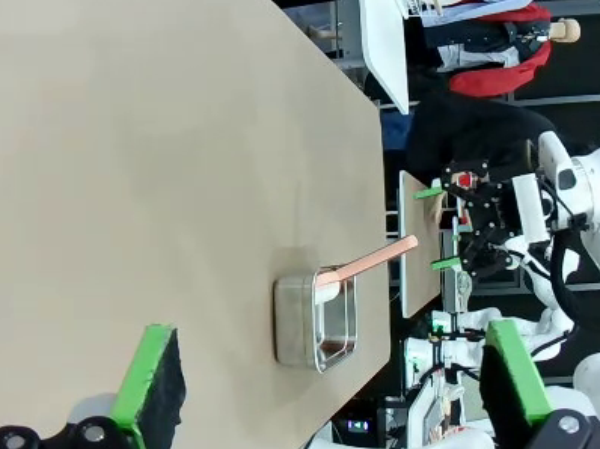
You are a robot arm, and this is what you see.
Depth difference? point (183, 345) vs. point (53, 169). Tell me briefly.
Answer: Around 0.131 m, I think.
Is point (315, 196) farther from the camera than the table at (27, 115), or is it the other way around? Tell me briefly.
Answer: That would be point (315, 196).
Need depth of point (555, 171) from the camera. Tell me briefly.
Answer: Around 0.596 m.
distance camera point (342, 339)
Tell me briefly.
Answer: Close to 0.771 m.
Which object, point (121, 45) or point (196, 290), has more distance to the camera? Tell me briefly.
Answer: Point (196, 290) is further away.
